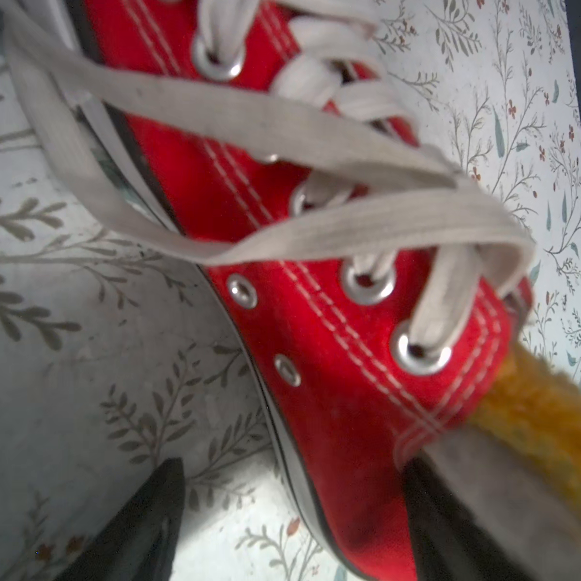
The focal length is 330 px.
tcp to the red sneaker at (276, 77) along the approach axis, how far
1.1 centimeters
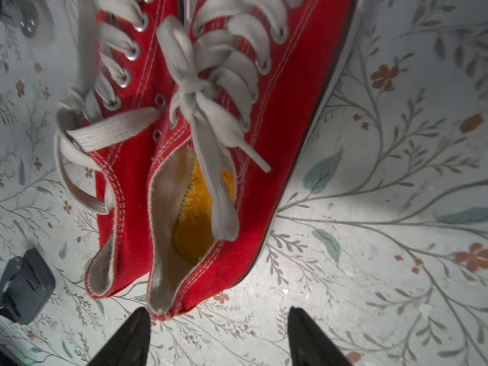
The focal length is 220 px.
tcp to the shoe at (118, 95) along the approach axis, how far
7.2 centimeters
